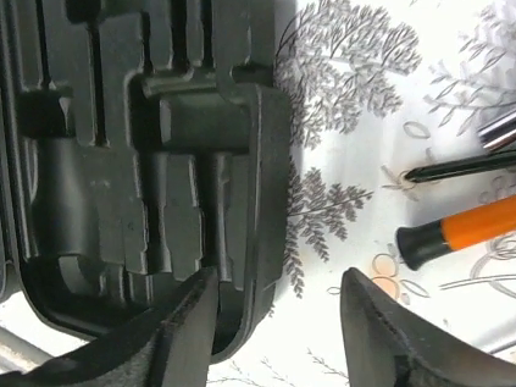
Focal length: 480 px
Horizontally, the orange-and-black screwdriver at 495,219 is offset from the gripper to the right.
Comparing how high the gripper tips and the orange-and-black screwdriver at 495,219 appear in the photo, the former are lower.
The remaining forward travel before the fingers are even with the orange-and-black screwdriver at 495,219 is 1.3 centimetres.
